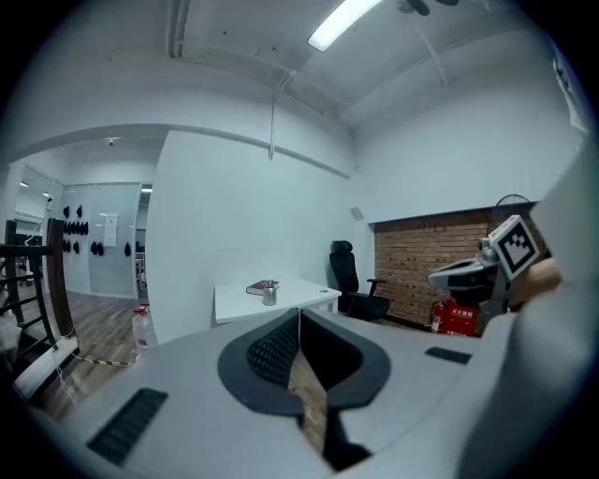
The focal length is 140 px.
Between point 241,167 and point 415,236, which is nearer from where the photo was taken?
point 241,167

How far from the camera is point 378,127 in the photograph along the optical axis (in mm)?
1710

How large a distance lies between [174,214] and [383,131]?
2812 millimetres

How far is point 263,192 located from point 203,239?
70.0 centimetres

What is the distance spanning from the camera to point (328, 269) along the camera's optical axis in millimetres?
1731

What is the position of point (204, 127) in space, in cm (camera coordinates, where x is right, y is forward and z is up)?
(-86.7, 95.0, 103.8)

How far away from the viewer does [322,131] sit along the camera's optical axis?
1.734m

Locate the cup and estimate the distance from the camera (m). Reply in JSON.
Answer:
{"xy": [269, 297], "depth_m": 0.755}

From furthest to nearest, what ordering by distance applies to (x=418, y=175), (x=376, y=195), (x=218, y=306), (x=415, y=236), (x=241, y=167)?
(x=376, y=195)
(x=415, y=236)
(x=418, y=175)
(x=241, y=167)
(x=218, y=306)

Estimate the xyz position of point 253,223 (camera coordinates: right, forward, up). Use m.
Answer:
(-0.419, 1.257, 0.157)

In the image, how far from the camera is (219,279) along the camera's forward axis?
3.537 feet

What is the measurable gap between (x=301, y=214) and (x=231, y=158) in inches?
36.11

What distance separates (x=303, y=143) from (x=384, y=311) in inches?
84.17

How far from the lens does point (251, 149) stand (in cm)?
125.4

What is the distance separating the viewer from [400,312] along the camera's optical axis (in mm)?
1634

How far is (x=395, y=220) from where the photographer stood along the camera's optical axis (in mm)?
1687

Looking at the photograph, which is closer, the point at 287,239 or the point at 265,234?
the point at 265,234

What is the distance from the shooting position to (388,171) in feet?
5.441
